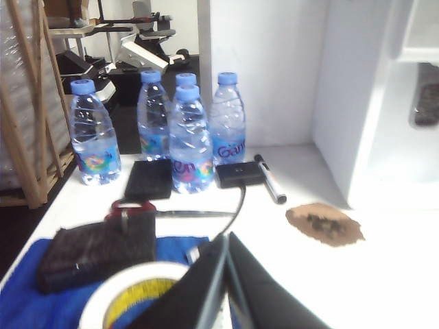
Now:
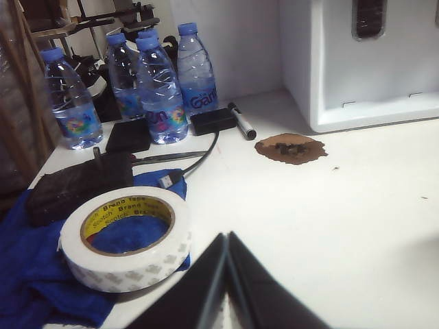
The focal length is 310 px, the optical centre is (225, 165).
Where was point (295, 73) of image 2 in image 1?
[332, 138]
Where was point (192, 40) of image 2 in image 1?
[230, 90]
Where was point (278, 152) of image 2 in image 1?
[310, 226]
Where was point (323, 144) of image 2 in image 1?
[360, 226]
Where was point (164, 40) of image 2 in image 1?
[177, 53]
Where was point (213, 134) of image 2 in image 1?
[239, 191]
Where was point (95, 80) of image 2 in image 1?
[104, 85]
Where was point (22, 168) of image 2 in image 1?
[19, 168]
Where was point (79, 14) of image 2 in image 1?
[97, 16]
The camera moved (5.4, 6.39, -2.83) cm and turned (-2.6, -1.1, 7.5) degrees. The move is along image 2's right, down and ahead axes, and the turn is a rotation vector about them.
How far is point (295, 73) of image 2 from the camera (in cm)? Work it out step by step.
Same point in image 1: (332, 138)
Lens distortion: small
Without the rotation = (332, 138) rotated by (2.6, 1.1, -7.5) degrees = (334, 109)
Parallax in x = 334 - 295 = 39 px
Pixels from centre = 334 - 225 = 109 px
Depth = (focal length * move right - pixels from centre * move ahead) / parallax = (310 * 5.4 - 109 * (-2.83)) / 39 = (1674 - (-308.47)) / 39 = 1982.47 / 39 = 50.8 cm
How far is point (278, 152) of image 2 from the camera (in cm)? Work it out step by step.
Same point in image 1: (310, 226)
Lens distortion: small
Without the rotation = (310, 226) rotated by (2.6, 1.1, -7.5) degrees = (322, 200)
Parallax in y = 200 - 152 = 48 px
Pixels from centre = 200 - 165 = 35 px
Depth = (focal length * move down - pixels from centre * move ahead) / parallax = (310 * 6.39 - 35 * (-2.83)) / 48 = (1980.9 - (-99.05)) / 48 = 2079.95 / 48 = 43.3 cm
